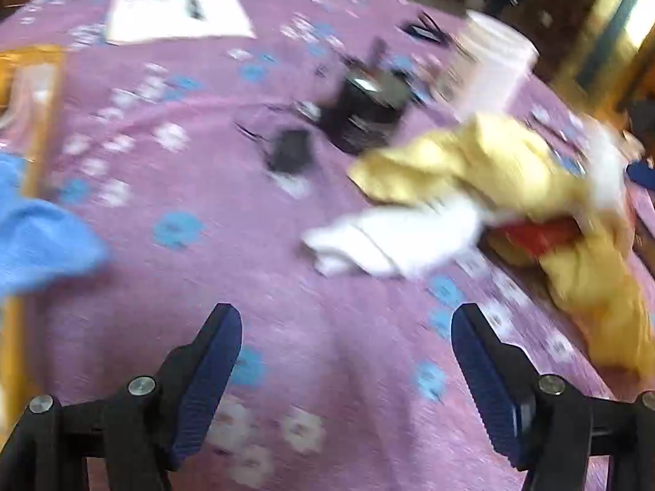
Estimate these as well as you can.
- Is the white cloth @ x=384, y=240 narrow enough for gripper fingers that max out at 8 cm?
[A] No
[B] Yes
- [B]
- With the gripper camera fixed, should the blue cloth @ x=23, y=237 be shifted right or left to centre it horizontally?
[A] right
[B] left
- [A]
- The blue cloth @ x=23, y=237 is staying where it is; to get the white cloth @ x=384, y=240 there, must it go farther from the camera or closer to it?
[A] closer
[B] farther
- [A]
- Taking the blue cloth @ x=23, y=237 as reference, does the white cloth @ x=384, y=240 lie to the right or left of it in the picture?
[A] left
[B] right
- [B]
